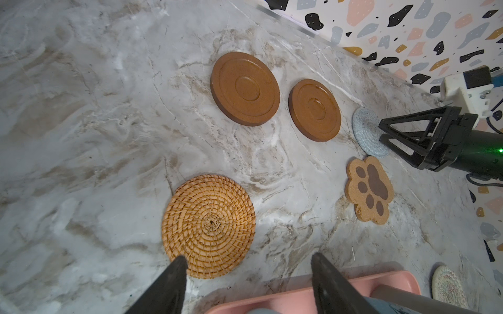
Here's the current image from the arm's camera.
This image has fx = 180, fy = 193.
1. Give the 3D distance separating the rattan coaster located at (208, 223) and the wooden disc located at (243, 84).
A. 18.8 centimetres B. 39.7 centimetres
A
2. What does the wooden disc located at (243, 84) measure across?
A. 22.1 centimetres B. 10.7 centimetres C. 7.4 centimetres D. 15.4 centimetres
B
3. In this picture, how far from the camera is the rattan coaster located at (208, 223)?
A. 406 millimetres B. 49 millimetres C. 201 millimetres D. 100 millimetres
C
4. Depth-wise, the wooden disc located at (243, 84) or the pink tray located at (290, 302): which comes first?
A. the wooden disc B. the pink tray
B
